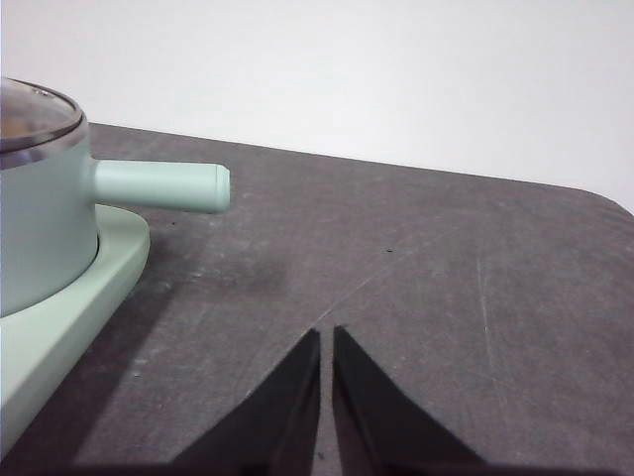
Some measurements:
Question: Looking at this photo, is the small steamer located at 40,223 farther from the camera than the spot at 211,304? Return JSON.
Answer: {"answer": false}

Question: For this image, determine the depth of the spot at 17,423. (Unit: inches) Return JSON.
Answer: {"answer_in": 8.0}

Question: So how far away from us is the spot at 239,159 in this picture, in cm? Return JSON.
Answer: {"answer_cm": 66.1}

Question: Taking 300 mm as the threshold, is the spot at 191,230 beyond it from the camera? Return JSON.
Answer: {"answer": true}

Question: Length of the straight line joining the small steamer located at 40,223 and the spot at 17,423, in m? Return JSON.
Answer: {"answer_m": 0.098}

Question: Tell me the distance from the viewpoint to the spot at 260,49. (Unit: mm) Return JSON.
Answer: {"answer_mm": 660}

